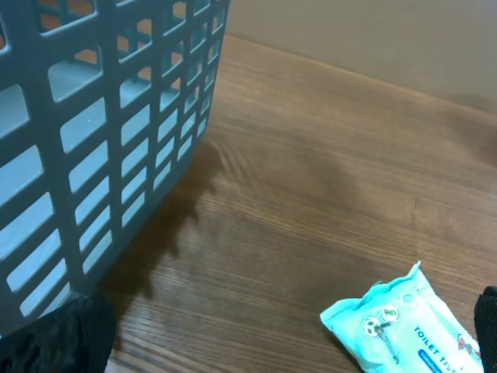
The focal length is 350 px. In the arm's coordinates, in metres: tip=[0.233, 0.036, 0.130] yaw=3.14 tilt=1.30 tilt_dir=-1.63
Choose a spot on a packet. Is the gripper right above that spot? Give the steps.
Packet: at (396, 328)
Going straight down, the gripper lands: below the image
Error right in the image ≈ 0.088 m
Error up in the image ≈ 0.055 m
Image right, in the arm's axes = (cos(yaw), sin(yaw)) = (cos(3.14), sin(3.14)) = (-1.000, 0.002)
Image up, in the arm's axes = (-sin(yaw), cos(yaw)) = (-0.002, -1.000)
Move = error right × image right + error up × image up = 0.088 × (-1.000, 0.002) + 0.055 × (-0.002, -1.000) = (-0.088, -0.055) m
Target = tip + move = (0.233, 0.036) + (-0.088, -0.055) = (0.145, -0.019) m
Distance to move = √((-0.088)² + (-0.055)²) = 0.104 m
Lined up (within 0.02 m)? 0.104 ≥ 0.02, so no
